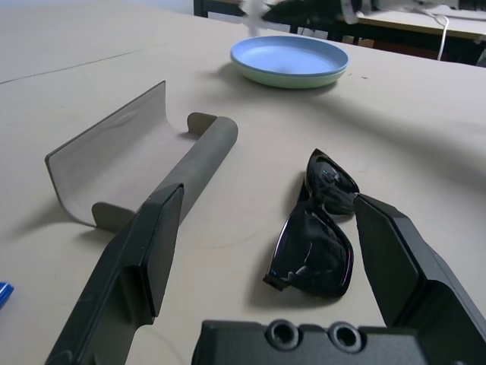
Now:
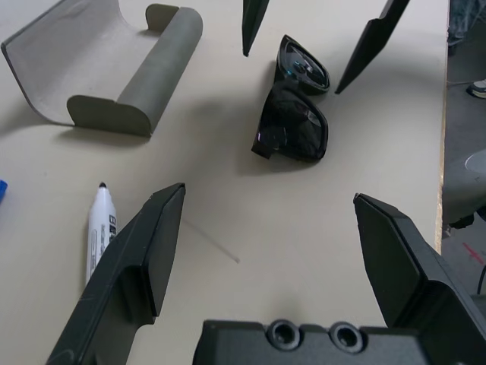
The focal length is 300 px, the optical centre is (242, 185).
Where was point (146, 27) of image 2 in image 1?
[186, 130]
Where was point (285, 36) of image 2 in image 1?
[316, 150]
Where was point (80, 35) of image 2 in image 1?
[122, 140]
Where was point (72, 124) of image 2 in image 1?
[94, 225]
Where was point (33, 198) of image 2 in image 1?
[32, 305]
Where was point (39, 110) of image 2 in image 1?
[68, 209]
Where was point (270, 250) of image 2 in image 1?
out of view
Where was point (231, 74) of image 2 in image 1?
[258, 183]
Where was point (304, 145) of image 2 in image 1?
[323, 277]
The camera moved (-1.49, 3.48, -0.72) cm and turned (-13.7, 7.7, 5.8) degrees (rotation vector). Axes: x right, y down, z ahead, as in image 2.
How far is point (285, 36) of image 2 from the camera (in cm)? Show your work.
Same point in image 1: (316, 150)
Lens distortion: small
Corrected for the turn = (316, 150) rotated by (13.7, -7.7, -5.8) degrees = (270, 70)
Parallax in y = 70 - 36 = 34 px
Pixels from centre = 70 - 185 = -115 px
Depth = (focal length · move down - pixels from centre · move ahead) / parallax = (300 · 3.48 - (-115) · (-0.72)) / 34 = (1044 - 82.8) / 34 = 961.2 / 34 = 28.3 cm
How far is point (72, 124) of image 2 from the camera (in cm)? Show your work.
Same point in image 1: (94, 225)
Lens distortion: small
Corrected for the turn = (94, 225) rotated by (13.7, -7.7, -5.8) degrees = (43, 171)
Parallax in y = 171 - 124 = 47 px
Pixels from centre = 171 - 185 = -14 px
Depth = (focal length · move down - pixels from centre · move ahead) / parallax = (300 · 3.48 - (-14) · (-0.72)) / 47 = (1044 - 10.08) / 47 = 1033.92 / 47 = 22.0 cm
